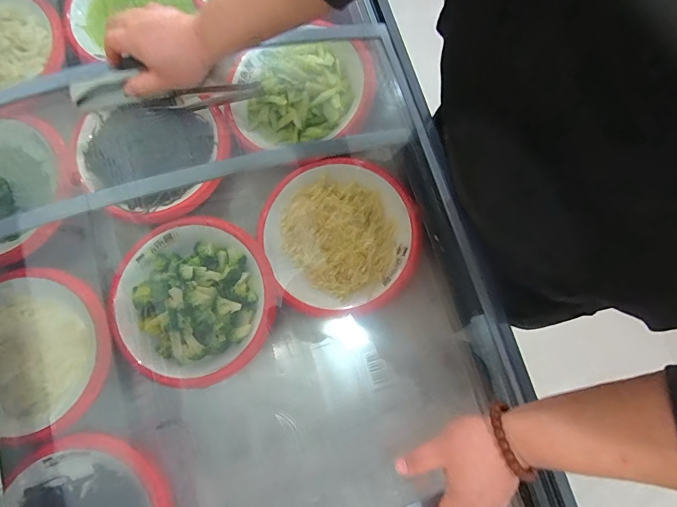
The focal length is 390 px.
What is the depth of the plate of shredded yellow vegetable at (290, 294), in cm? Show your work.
Edges: (256, 237), (422, 237)
True size ~ 30.7 cm
Size in pixels = 422 - 256 = 166 px
Depth = focal length * true size / size in pixels = 390 * 30.7 / 166 = 72.1 cm
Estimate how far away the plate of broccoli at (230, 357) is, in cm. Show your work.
Edges: (108, 299), (281, 299)
True size ~ 31.2 cm
Size in pixels = 281 - 108 = 173 px
Depth = focal length * true size / size in pixels = 390 * 31.2 / 173 = 70.3 cm
